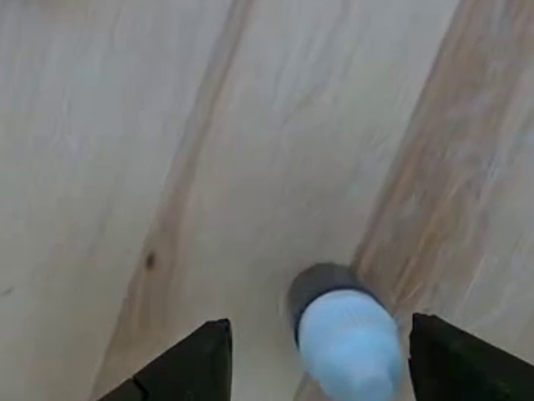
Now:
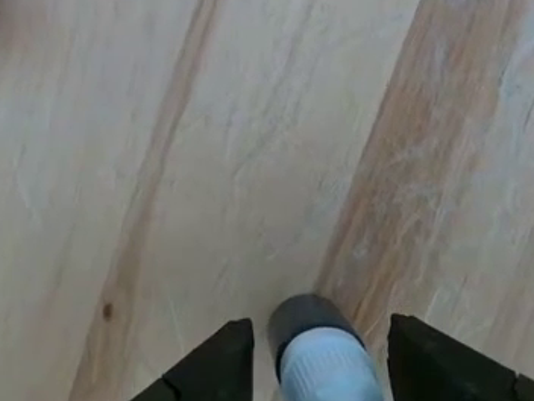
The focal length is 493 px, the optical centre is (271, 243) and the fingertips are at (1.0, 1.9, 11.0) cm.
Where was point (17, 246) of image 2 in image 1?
[63, 194]
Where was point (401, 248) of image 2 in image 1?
[450, 208]
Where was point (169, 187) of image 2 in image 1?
[216, 137]
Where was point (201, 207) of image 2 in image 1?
[248, 158]
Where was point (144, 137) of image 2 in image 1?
[194, 86]
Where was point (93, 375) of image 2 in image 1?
[134, 323]
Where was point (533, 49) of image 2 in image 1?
out of view
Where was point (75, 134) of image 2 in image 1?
[124, 81]
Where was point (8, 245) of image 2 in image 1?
[54, 193]
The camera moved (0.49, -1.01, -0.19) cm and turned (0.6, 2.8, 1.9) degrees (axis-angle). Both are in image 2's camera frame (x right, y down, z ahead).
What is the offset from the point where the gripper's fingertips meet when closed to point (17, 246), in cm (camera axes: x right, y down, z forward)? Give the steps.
Same point in image 1: (63, 194)
Lens distortion: small
Corrected for the turn = (63, 194) rotated by (-0.6, -2.8, -1.9) degrees = (33, 206)
Parallax in y = 206 - 246 = -40 px
Pixels from centre = 206 - 243 = -37 px
Depth = (focal length · move down - pixels from centre · move ahead) / parallax = (493 · (-1.01) - (-37) · (-0.19)) / (-40) = (-497.93 - 7.03) / (-40) = -504.96 / (-40) = 12.6 cm
Right of the camera = (x - centre x) · depth / focal length = (17 - 271) · 12.6 / 493 = -6.5 cm
Down from the camera = (y - centre y) · depth / focal length = (246 - 243) · 12.6 / 493 = 0.1 cm
Offset = (right, down, depth) - fingertips = (-6.5, 0.1, 12.6) - (1.0, 1.9, 11.0) = (-7.5, -1.8, 1.6) cm
Is that point where the fingertips would close? no
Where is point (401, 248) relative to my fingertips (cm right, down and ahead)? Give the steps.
Same point in image 1: (450, 208)
Lens distortion: small
Corrected for the turn = (450, 208) rotated by (-0.6, -2.8, -1.9) degrees = (422, 208)
Parallax in y = 208 - 248 = -40 px
Pixels from centre = 208 - 243 = -35 px
Depth = (focal length · move down - pixels from centre · move ahead) / parallax = (493 · (-1.01) - (-35) · (-0.19)) / (-40) = (-497.93 - 6.65) / (-40) = -504.58 / (-40) = 12.6 cm
Right of the camera = (x - centre x) · depth / focal length = (401 - 271) · 12.6 / 493 = 3.3 cm
Down from the camera = (y - centre y) · depth / focal length = (248 - 243) · 12.6 / 493 = 0.1 cm
Offset = (right, down, depth) - fingertips = (3.3, 0.1, 12.6) - (1.0, 1.9, 11.0) = (2.3, -1.8, 1.6) cm
Is that point where the fingertips would close? no
